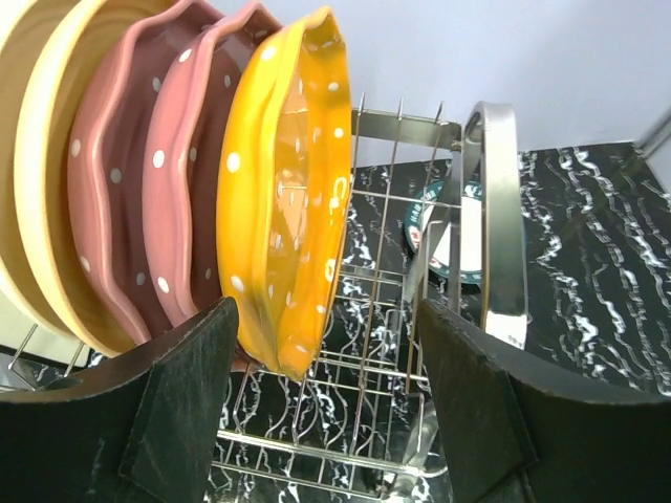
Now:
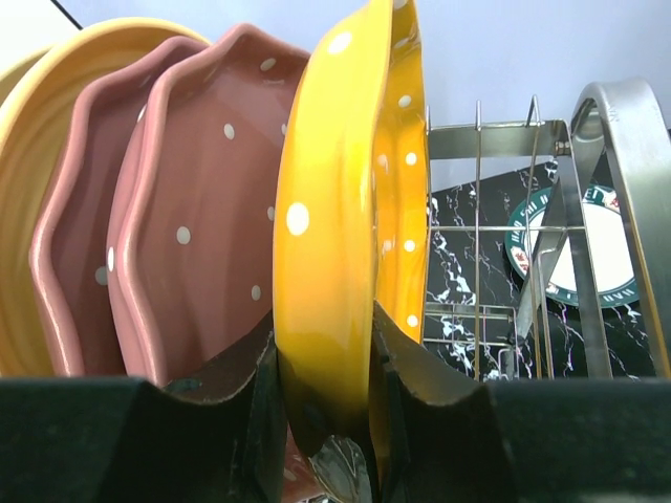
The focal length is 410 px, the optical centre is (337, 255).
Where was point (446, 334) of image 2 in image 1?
[345, 293]
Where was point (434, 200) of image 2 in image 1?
[351, 175]
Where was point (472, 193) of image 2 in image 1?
[384, 174]
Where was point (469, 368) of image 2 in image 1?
[361, 323]
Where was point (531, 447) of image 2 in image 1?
on the gripper
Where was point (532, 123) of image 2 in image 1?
[438, 121]
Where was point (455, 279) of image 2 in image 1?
[359, 247]
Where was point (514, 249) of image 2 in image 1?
[411, 228]
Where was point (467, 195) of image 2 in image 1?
[379, 175]
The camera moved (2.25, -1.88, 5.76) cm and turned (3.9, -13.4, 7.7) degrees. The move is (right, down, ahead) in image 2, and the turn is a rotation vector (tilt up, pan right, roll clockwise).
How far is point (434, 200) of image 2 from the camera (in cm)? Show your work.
In image 1: (351, 175)
Lens distortion: small
Corrected for the turn = (351, 175) rotated by (-3.9, 13.4, -7.7) degrees = (439, 194)
Shift in y = 194 - 200 = -6 px, too small to triangulate
Depth: about 68.3 cm
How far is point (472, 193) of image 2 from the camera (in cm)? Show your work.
In image 1: (384, 174)
Lens distortion: small
Corrected for the turn = (384, 174) rotated by (-3.9, 13.4, -7.7) degrees = (474, 187)
Shift in y = 187 - 193 = -6 px, too small to triangulate
Depth: about 67.3 cm
